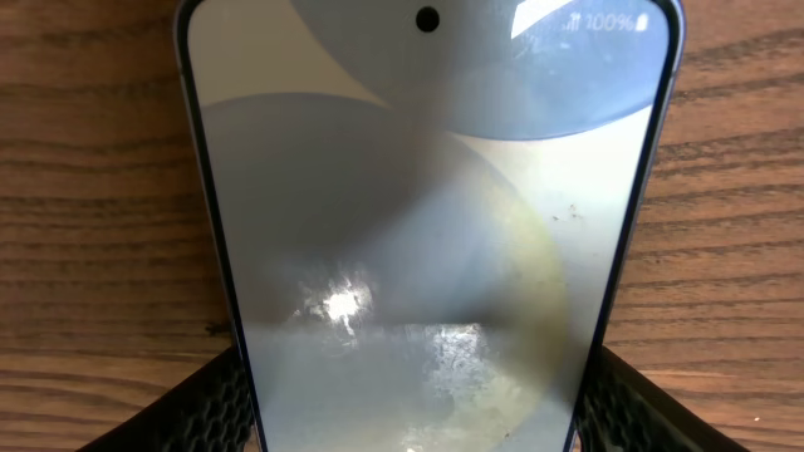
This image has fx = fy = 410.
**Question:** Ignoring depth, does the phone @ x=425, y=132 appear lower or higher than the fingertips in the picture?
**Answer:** higher

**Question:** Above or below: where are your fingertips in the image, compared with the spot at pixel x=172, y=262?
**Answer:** below

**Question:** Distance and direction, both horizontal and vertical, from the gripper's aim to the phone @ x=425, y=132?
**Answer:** right: 4 mm, then up: 57 mm

